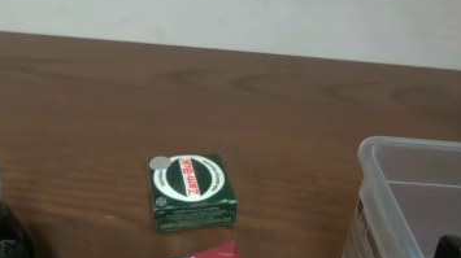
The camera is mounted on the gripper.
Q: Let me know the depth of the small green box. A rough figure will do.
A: 13 inches
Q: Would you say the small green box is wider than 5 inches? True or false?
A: false
